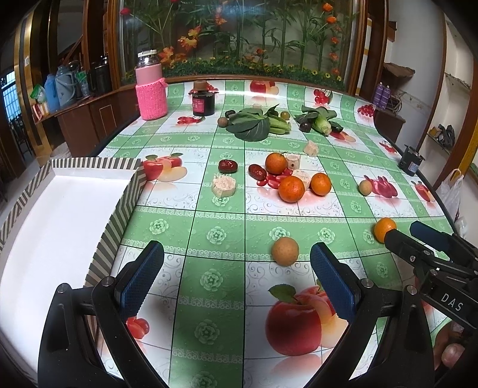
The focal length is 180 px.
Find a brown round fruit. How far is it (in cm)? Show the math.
Position in the image: (284, 251)
Opposite edges: (275, 262), (295, 240)
Size in the image = sqrt((295 - 275)^2 + (262 - 240)^2) = 30 px
Physical size: about 2.7 cm
Distance = focal length * physical size / size in the image = 180 * 2.7 / 30 = 16.2 cm
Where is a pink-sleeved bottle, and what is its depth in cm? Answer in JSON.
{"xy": [151, 86], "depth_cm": 35.0}
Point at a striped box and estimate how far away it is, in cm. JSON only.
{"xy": [131, 193], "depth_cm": 19.3}
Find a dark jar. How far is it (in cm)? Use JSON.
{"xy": [203, 99], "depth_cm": 39.6}
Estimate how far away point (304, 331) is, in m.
0.117
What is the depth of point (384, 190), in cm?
26.2
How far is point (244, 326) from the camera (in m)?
0.123
